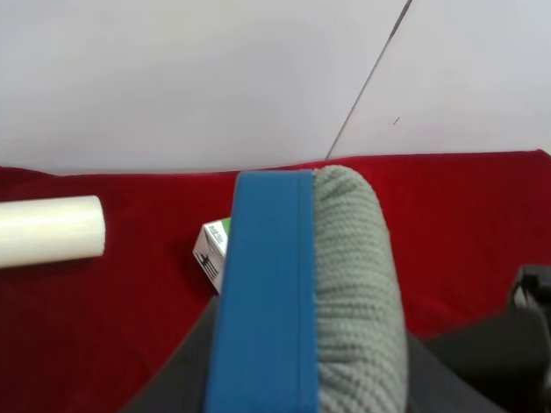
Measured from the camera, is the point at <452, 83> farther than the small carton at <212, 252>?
Yes.
